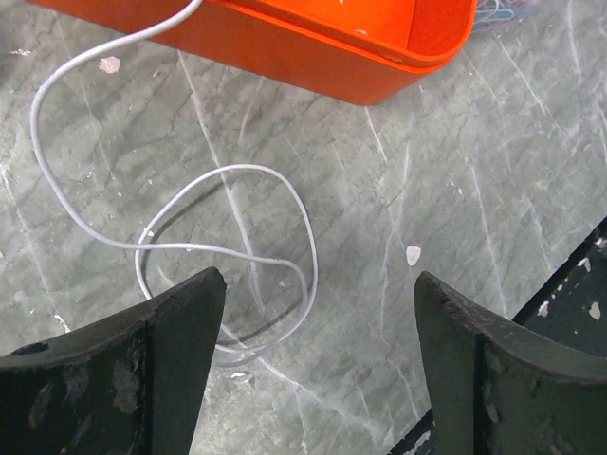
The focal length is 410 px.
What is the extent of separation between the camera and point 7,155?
0.531 ft

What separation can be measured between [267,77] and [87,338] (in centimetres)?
13.5

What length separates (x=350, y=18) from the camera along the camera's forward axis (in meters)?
0.191

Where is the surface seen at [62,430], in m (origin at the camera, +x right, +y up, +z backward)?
(-0.036, -0.031, -0.064)

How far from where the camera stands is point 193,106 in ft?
0.583

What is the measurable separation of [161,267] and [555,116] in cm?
22.7

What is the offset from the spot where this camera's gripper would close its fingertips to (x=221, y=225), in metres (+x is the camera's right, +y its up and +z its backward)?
(-0.041, 0.019, -0.034)

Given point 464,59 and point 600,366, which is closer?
point 600,366

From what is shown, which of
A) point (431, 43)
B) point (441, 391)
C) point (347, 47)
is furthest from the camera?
point (431, 43)

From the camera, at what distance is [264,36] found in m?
0.146

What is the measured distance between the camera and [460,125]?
211 millimetres

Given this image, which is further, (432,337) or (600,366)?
(432,337)

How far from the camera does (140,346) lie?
0.284 ft

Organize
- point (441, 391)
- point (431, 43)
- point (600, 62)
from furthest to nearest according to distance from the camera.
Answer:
1. point (600, 62)
2. point (431, 43)
3. point (441, 391)

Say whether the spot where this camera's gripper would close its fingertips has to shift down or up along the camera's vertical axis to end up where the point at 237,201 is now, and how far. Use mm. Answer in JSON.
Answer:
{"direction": "up", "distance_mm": 30}

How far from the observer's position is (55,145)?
0.166 meters

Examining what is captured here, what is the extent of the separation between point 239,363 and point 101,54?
0.464 feet

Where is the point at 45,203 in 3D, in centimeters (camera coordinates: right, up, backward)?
(-9.9, 0.9, -16.6)

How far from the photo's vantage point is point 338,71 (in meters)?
0.160

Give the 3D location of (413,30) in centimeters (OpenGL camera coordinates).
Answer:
(5.3, 9.5, -19.4)

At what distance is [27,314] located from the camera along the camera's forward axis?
16.6 cm

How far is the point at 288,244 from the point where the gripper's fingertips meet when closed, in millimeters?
44

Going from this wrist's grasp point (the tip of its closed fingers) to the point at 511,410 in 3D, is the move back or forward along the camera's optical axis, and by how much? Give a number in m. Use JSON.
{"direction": "back", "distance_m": 0.085}

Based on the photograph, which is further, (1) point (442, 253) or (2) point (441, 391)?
(1) point (442, 253)

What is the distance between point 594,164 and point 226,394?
0.808ft

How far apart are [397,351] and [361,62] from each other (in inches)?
5.53

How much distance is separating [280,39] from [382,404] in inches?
6.92
